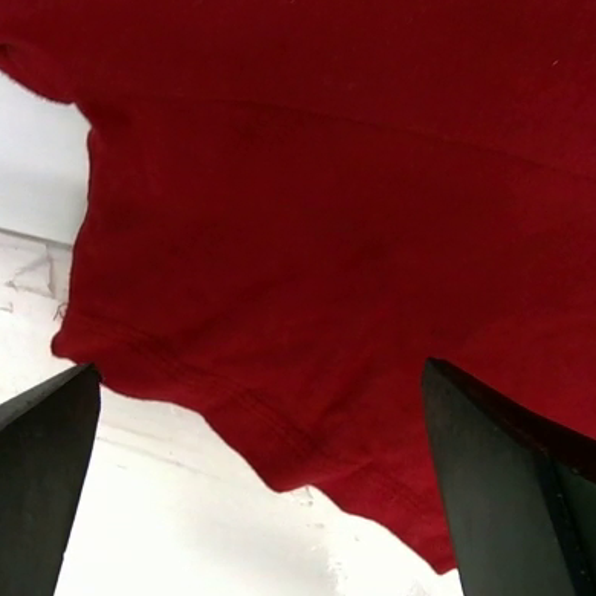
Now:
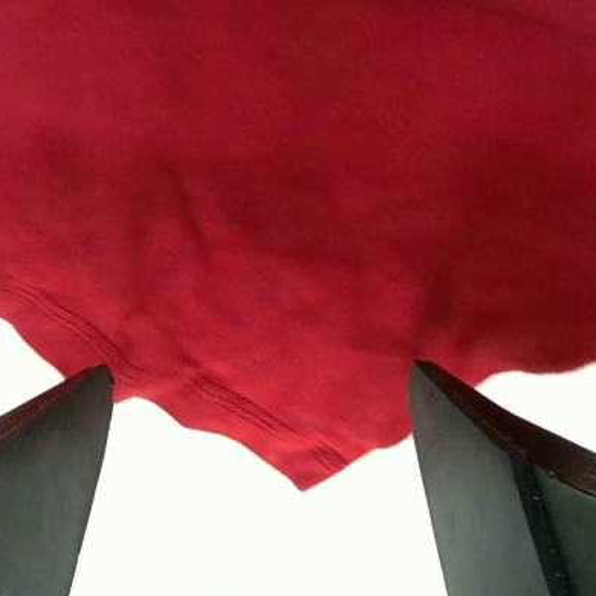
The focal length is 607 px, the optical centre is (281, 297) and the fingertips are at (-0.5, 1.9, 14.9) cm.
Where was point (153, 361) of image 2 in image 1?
[338, 450]
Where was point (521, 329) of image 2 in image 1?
out of view
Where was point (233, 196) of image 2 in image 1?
[440, 316]
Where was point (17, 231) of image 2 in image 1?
[243, 340]
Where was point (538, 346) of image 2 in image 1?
out of view
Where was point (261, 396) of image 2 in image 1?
[421, 483]
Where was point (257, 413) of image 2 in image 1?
[412, 498]
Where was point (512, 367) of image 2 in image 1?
out of view
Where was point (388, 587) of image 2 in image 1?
out of view
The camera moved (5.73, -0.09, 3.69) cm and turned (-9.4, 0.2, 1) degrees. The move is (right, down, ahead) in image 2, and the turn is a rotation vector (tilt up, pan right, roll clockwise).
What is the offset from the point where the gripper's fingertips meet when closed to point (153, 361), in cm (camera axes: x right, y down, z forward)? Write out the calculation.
Same point in image 1: (338, 450)
Lens distortion: small
With the camera's turn undone = (338, 450) rotated by (9.4, -0.2, -1) degrees = (336, 346)
Disparity in x = 336 − 153 = 183 px
Pixels from centre = 336 − 281 = 55 px
Depth = (focal length × move right − pixels from centre × move ahead) / disparity = (607 × 5.73 − 55 × 3.69) / 183 = (3478.11 − 202.95) / 183 = 3275.16 / 183 = 17.9 cm
Right of the camera = (x − centre x) × depth / focal length = (153 − 281) × 17.9 / 607 = -3.8 cm
Down from the camera = (y − centre y) × depth / focal length = (361 − 297) × 17.9 / 607 = 1.9 cm
From the fingertips = (right, down, depth) − fingertips = (-3.8, 1.9, 17.9) − (-0.5, 1.9, 14.9) = (-3.3, 0.0, 3.0) cm
Is that point where the fingertips would close? no
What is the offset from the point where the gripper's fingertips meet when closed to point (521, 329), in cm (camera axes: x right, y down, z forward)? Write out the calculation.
Same point in image 1: out of view, so can't triangulate
Estimated depth ≈ 13.8 cm
Right of the camera = (x − centre x) × depth / focal length = (521 − 281) × 13.8 / 607 = 5.5 cm
Down from the camera = (y − centre y) × depth / focal length = (329 − 297) × 13.8 / 607 = 0.7 cm
From the fingertips = (right, down, depth) − fingertips = (5.5, 0.7, 13.8) − (-0.5, 1.9, 14.9) = (6.0, -1.2, -1.1) cm
Is that point where the fingertips would close? no
